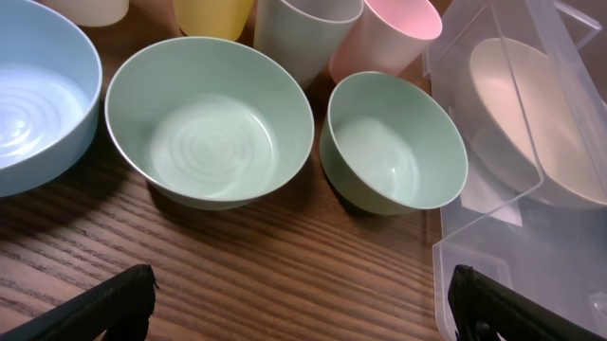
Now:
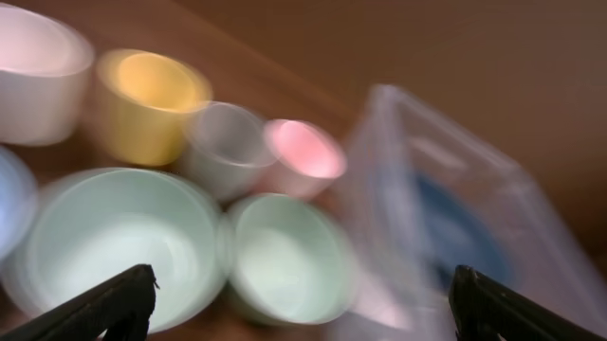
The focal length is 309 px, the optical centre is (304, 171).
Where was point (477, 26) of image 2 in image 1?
out of view
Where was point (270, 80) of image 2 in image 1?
out of view
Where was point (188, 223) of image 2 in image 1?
[274, 103]
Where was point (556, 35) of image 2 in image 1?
out of view
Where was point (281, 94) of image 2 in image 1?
out of view
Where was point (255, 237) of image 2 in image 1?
[345, 124]
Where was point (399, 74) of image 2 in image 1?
out of view
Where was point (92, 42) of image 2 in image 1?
out of view
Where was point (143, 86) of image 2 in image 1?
out of view
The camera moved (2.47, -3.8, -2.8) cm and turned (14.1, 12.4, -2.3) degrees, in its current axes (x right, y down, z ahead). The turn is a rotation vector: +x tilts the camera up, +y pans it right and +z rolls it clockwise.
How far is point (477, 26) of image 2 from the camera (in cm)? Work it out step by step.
Same point in image 1: out of view, so can't triangulate
Depth ~ 53.1 cm
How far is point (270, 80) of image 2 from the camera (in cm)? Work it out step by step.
Same point in image 1: out of view, so can't triangulate
Depth ~ 52.9 cm
